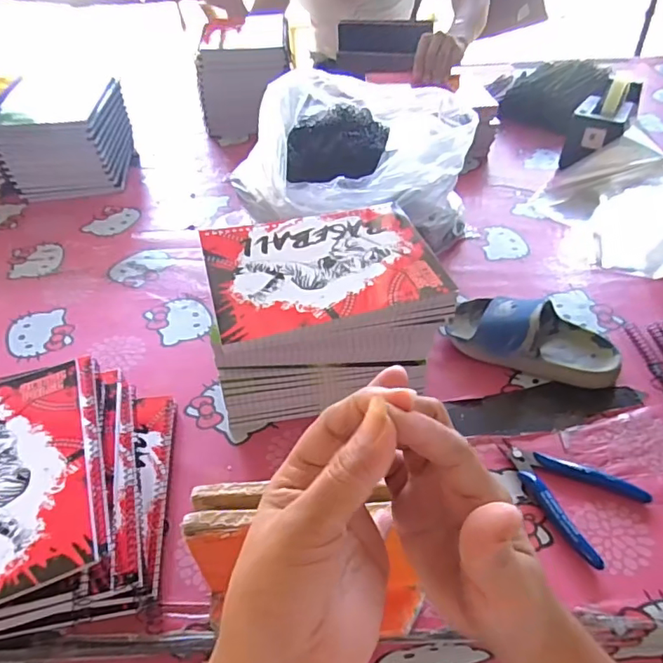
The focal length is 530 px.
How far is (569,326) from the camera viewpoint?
587 mm

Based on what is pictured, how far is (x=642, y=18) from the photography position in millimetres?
1751

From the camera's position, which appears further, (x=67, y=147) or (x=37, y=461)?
(x=67, y=147)

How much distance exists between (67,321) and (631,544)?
2.068 ft

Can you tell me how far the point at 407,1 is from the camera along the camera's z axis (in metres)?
1.357

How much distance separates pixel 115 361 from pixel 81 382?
142mm

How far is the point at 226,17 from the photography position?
132.5 cm

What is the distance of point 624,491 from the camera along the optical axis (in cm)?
45.4

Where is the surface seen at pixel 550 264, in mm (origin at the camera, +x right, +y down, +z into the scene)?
(284, -87, 692)

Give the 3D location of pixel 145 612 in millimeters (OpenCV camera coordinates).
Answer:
(-136, 206, 387)

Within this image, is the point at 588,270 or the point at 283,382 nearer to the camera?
the point at 283,382

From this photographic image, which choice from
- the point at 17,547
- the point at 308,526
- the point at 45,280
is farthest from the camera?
the point at 45,280

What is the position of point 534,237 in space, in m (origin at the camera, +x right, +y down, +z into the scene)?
(0.285, -0.132, 0.749)

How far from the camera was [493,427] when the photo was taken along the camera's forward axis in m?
0.525

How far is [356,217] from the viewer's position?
52.4 cm

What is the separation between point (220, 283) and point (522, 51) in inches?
76.48

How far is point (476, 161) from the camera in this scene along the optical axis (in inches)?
35.95

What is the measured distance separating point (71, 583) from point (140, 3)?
175.1 cm

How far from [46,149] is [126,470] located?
62.6 centimetres

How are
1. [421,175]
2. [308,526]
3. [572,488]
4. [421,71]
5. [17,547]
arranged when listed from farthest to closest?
[421,71] > [421,175] > [572,488] > [17,547] > [308,526]

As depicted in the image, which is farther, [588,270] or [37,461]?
[588,270]

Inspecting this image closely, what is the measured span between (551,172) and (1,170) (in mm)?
891

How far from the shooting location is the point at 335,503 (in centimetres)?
20.0
